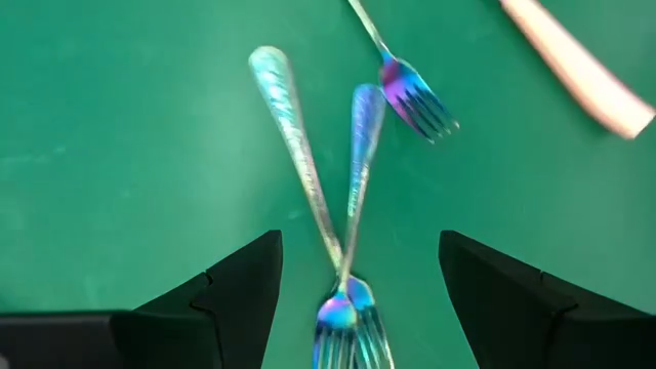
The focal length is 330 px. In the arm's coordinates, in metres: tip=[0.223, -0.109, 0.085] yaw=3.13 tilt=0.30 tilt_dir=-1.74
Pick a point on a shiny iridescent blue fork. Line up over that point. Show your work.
Shiny iridescent blue fork: at (413, 100)
Where the gripper would land: (342, 212)
Offset right in the image ≈ 0.041 m
Offset up in the image ≈ 0.064 m
Image right, in the arm's axes = (cos(yaw), sin(yaw)) = (cos(3.13), sin(3.13)) = (-1.000, 0.012)
Image up, in the arm's axes = (-sin(yaw), cos(yaw)) = (-0.012, -1.000)
Move = offset right × image right + offset up × image up = 0.041 × (-1.000, 0.012) + 0.064 × (-0.012, -1.000) = (-0.042, -0.064) m
Goal = tip + move = (0.223, -0.109) + (-0.042, -0.064) = (0.181, -0.173) m
Distance to move = √((-0.042)² + (-0.064)²) = 0.077 m
Lined up already (within 0.02 m)? 0.077 ≥ 0.02, so no
